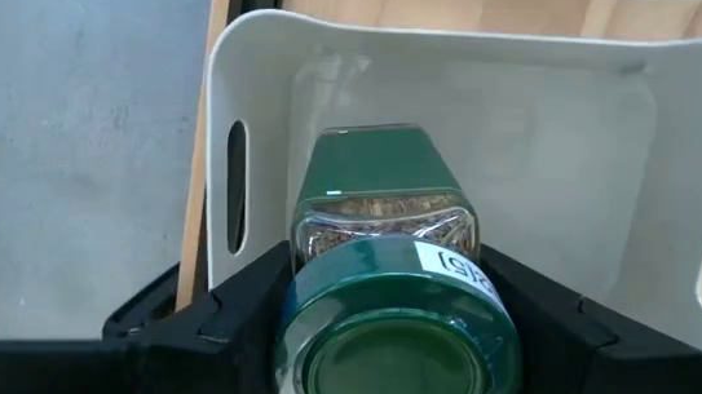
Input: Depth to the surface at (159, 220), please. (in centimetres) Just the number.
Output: 119.2
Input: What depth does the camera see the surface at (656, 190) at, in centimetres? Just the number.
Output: 19.8
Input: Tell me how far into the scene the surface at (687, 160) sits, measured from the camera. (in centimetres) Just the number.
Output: 17.6
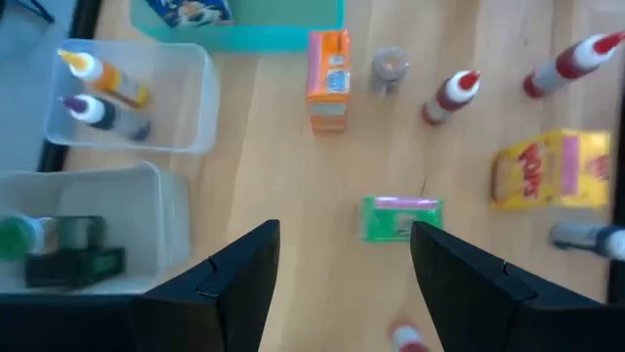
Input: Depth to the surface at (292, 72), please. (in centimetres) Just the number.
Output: 42.3
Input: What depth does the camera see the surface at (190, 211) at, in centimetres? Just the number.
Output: 41.3
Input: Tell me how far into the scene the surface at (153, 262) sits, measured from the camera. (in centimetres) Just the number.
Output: 40.3
